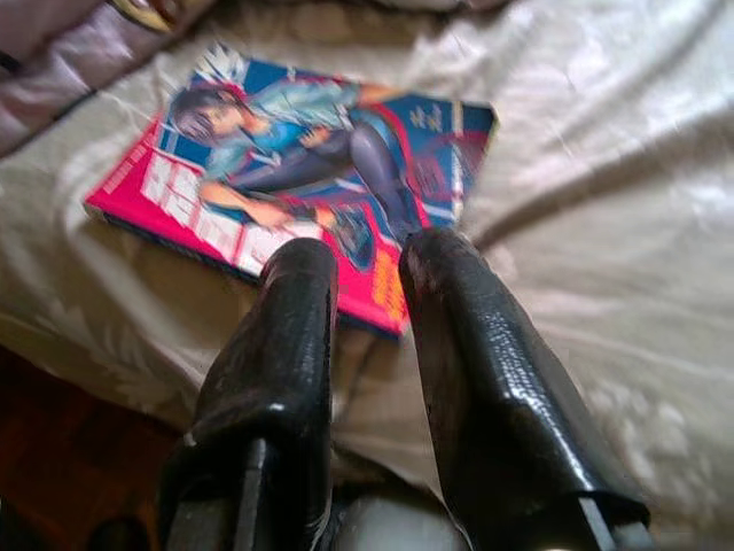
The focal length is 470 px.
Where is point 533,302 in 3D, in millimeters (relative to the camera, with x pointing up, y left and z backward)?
(-16, -83, -231)

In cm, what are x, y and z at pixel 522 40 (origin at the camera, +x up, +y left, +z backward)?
(16.1, -10.9, -32.4)

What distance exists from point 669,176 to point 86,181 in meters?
0.349

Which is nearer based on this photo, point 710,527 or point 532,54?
point 710,527

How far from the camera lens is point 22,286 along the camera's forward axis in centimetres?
29.6

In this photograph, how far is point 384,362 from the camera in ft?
0.743

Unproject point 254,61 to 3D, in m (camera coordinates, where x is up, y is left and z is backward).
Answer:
(0.143, 0.077, -0.317)

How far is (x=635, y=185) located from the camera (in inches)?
10.26

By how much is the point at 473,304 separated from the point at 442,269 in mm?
13

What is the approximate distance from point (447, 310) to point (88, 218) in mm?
279

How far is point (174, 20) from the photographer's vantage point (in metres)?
0.338

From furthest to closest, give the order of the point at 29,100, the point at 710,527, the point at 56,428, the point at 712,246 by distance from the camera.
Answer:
the point at 56,428 → the point at 29,100 → the point at 712,246 → the point at 710,527

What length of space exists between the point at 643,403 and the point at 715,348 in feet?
0.149

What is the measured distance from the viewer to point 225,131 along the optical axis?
11.33 inches

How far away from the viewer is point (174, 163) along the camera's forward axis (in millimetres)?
279

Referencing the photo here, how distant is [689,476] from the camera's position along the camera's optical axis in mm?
196

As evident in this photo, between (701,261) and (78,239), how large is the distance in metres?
0.347

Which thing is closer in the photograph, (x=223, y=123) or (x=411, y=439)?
(x=411, y=439)

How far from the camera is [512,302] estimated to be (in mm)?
68

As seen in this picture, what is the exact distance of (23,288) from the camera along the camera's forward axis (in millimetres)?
296

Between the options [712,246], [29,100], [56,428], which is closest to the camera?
[712,246]

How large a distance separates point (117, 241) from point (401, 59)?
0.722 feet

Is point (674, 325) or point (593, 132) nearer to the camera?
point (674, 325)
